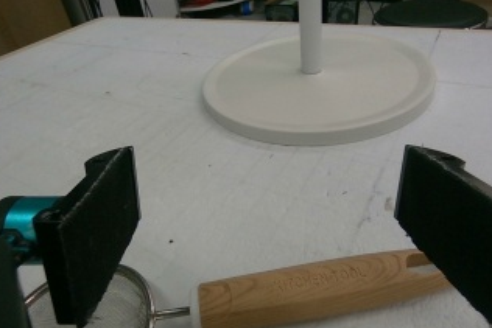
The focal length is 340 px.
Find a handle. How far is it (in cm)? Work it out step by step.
Pixel: (315, 288)
Edge pixels: (317, 263), (327, 318)
Span in pixels = √((327 − 317)² + (318 − 263)²) = 56 px
True span ≈ 2.2 cm
Distance = focal length × true span ÷ span in pixels = 340 × 2.2 ÷ 56 = 13.4 cm
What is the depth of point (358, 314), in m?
0.144
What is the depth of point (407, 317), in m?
0.141
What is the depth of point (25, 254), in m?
0.068
